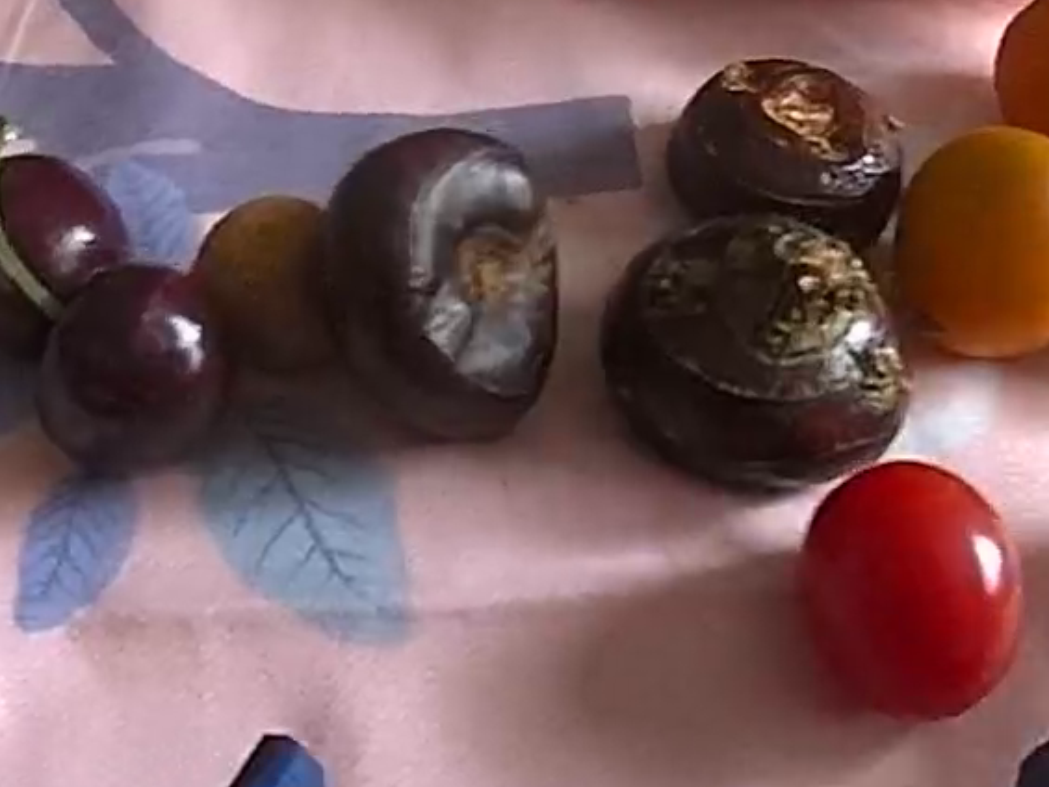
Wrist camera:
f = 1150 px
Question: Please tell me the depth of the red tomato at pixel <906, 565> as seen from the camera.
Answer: About 133mm.

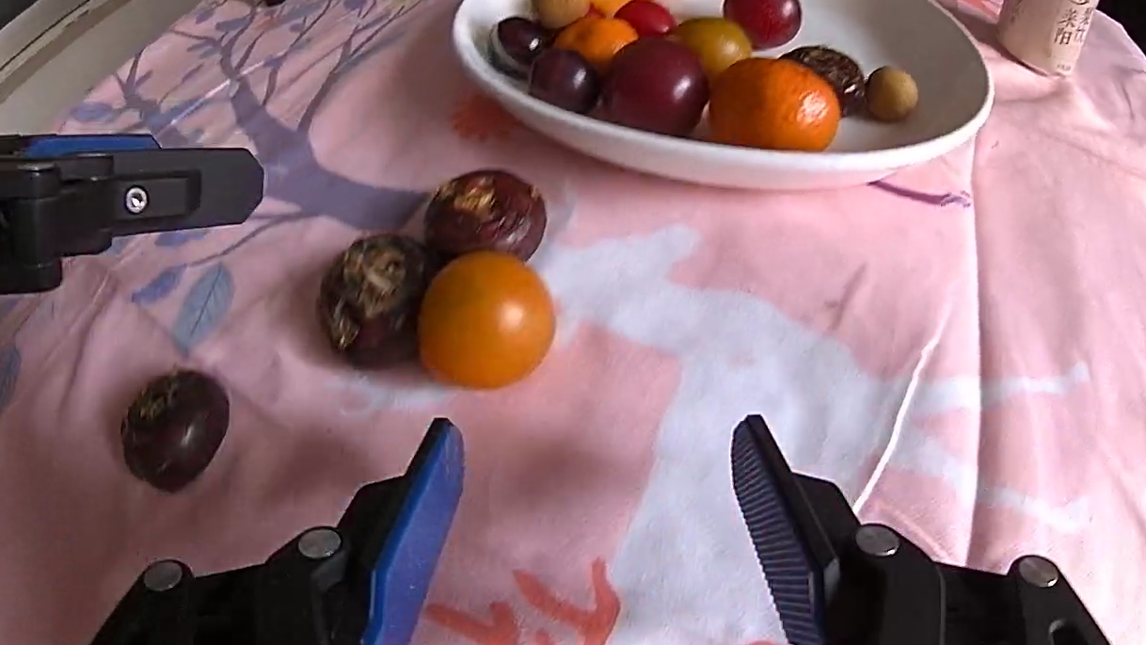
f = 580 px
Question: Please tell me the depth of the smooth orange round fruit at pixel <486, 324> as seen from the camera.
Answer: About 142mm.

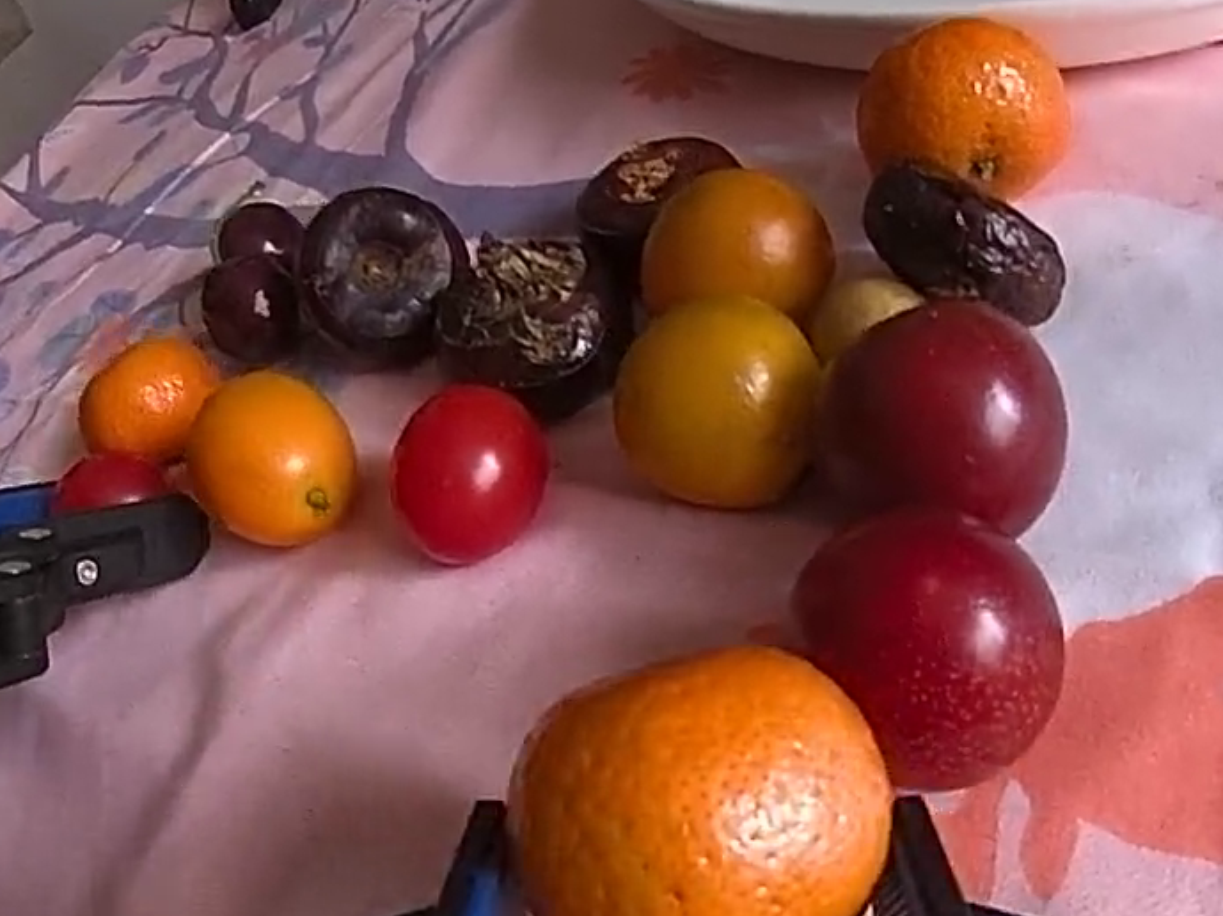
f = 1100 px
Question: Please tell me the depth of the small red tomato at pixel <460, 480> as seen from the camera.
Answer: About 190mm.

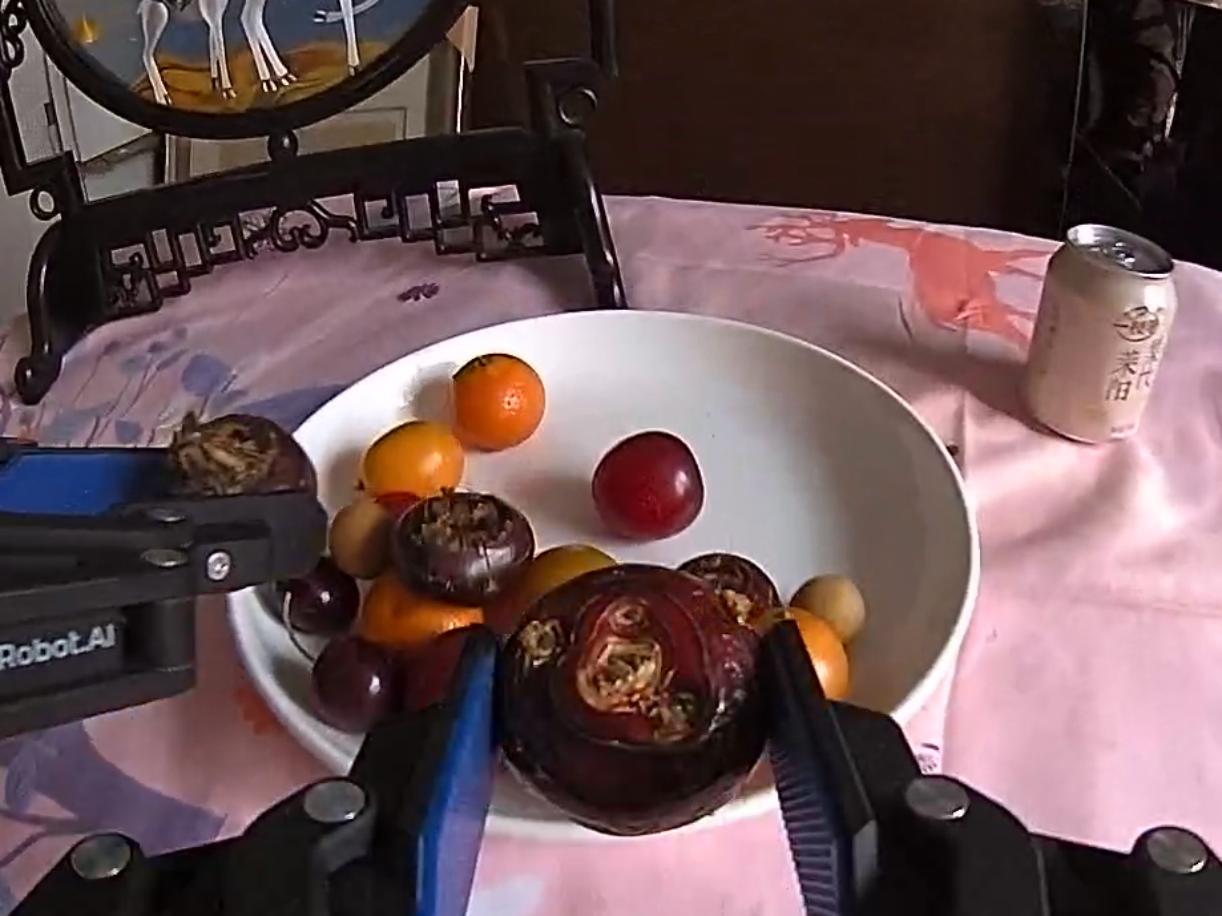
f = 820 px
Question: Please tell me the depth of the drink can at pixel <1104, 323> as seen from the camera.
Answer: About 309mm.

